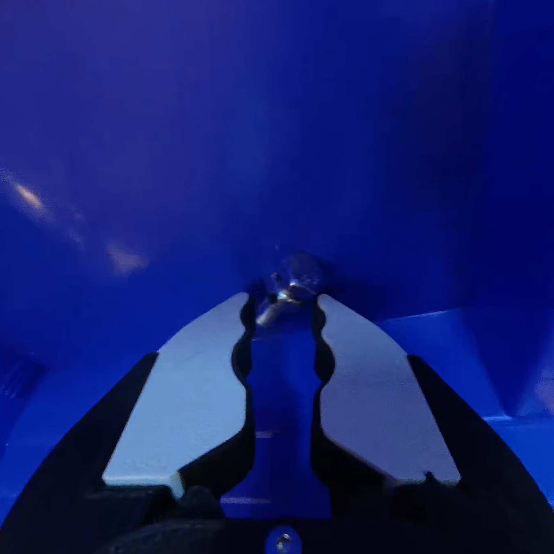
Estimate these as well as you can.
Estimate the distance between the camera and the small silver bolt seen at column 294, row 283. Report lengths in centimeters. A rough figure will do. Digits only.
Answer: 12
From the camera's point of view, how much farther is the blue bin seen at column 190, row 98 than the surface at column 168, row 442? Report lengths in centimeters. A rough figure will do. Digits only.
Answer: 3
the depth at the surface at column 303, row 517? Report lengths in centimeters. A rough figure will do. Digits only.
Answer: 11
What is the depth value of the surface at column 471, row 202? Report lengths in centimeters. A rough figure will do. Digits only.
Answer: 11
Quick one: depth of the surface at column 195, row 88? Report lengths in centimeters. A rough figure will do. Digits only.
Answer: 9
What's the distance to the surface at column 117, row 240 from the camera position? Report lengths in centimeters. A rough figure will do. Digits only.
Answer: 13
